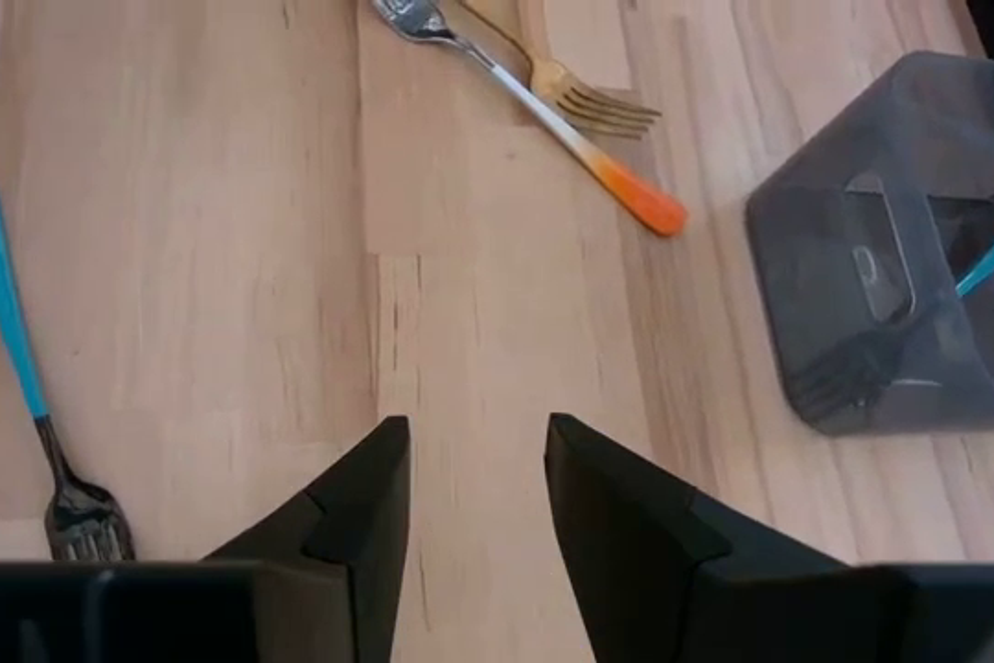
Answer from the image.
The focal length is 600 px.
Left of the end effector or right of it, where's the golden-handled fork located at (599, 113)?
right
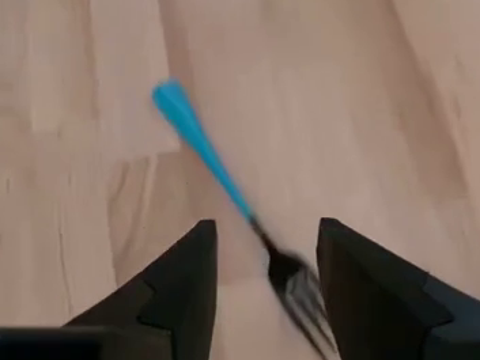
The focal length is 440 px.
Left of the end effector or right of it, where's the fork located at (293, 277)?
right
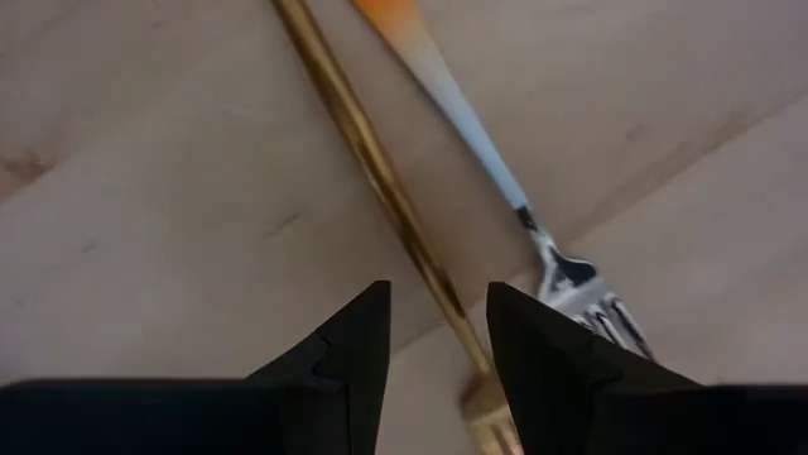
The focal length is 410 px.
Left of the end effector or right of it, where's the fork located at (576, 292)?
right
